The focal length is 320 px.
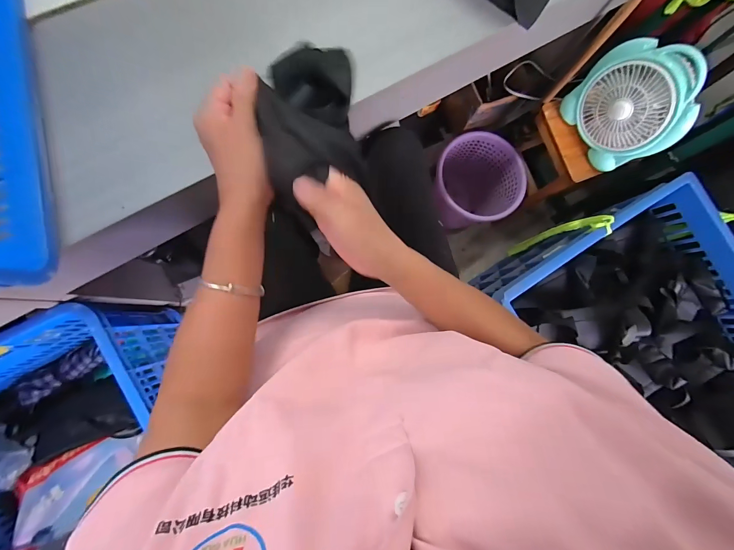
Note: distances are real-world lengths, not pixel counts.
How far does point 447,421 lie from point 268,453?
12.1 centimetres

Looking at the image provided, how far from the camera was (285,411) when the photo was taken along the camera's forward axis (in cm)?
24.1

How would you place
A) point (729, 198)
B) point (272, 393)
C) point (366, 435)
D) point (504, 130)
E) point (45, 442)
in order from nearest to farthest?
point (366, 435) → point (272, 393) → point (45, 442) → point (729, 198) → point (504, 130)

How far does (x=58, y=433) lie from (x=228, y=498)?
0.730m

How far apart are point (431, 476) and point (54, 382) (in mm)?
837

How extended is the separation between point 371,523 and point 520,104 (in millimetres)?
1186

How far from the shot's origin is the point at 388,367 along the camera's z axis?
286mm

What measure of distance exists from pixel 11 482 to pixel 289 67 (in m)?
0.905

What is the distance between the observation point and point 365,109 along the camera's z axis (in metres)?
0.479

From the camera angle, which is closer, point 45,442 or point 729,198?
point 45,442

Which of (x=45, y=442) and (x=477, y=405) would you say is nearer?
(x=477, y=405)

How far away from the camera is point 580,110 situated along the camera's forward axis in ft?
2.609

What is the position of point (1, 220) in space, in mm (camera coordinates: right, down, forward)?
(-426, -64, 378)

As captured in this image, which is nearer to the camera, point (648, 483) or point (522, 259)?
point (648, 483)

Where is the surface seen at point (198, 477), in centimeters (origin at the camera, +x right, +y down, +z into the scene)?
(-11.2, 13.4, 21.4)

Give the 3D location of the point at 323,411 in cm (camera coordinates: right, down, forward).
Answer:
(-3.2, 10.2, 24.2)

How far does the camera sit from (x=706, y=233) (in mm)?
817

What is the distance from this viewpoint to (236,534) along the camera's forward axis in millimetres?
177

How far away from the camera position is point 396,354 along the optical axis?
305 mm

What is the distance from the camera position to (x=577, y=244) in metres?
0.768

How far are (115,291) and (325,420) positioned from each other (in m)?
0.621

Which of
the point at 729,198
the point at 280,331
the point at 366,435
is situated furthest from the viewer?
the point at 729,198

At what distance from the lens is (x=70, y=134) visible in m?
0.416
